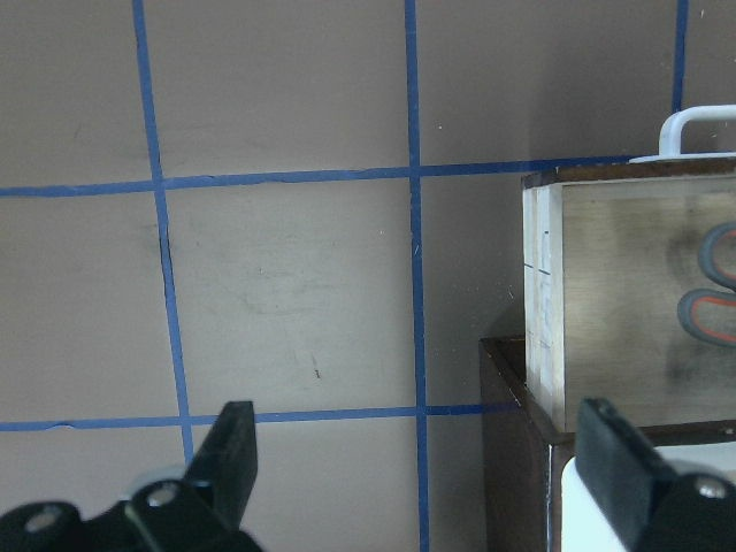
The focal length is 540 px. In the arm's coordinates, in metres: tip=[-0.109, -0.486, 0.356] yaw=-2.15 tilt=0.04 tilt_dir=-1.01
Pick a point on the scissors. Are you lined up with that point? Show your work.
Scissors: at (694, 299)
Where the gripper would land: (392, 251)
Offset right in the image ≈ 0.214 m
Offset up in the image ≈ -0.022 m
Image right, in the arm's axes = (cos(yaw), sin(yaw)) = (cos(-2.15), sin(-2.15)) = (-0.547, -0.837)
Image up, in the arm's axes = (-sin(yaw), cos(yaw)) = (0.837, -0.547)
Move = offset right × image right + offset up × image up = 0.214 × (-0.547, -0.837) + (-0.022) × (0.837, -0.547) = (-0.135, -0.167) m
Goal = tip + move = (-0.109, -0.486) + (-0.135, -0.167) = (-0.244, -0.653) m
Length of the move = √((-0.135)² + (-0.167)²) = 0.215 m
Lined up (within 0.02 m)? 0.215 ≥ 0.02, so no
